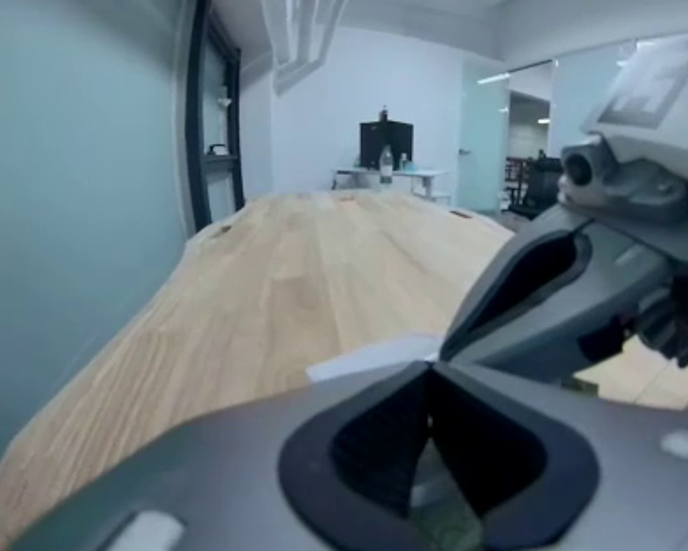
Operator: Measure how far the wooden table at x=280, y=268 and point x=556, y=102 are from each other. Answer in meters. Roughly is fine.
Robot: ~3.9m
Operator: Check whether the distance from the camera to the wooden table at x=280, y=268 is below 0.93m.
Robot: yes
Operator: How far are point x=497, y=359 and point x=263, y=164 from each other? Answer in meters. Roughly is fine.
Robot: ~2.4m
